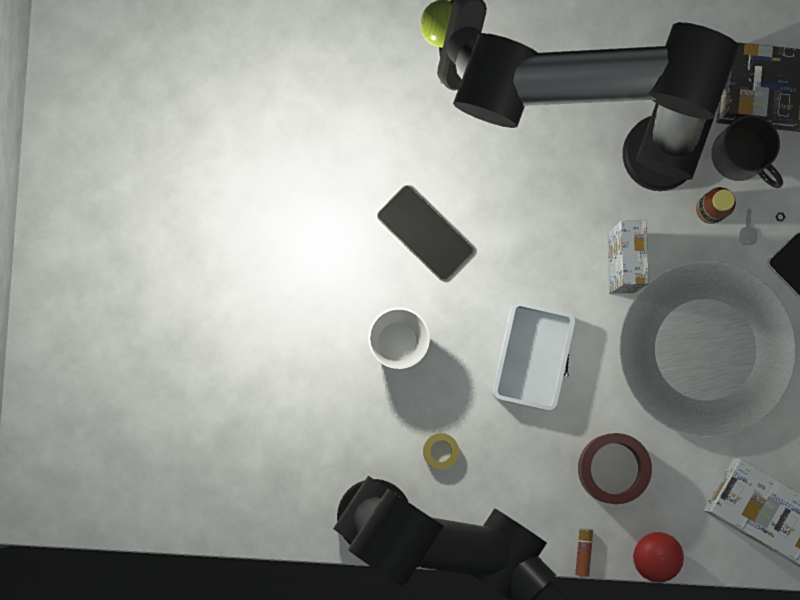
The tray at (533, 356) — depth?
3.17 m
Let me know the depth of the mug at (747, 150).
3.20 m
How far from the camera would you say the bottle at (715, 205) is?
3.08 m
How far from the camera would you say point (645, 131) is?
3.16 m
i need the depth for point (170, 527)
3.14 m
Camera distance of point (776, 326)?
3.16 m
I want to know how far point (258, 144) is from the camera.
3.18 m
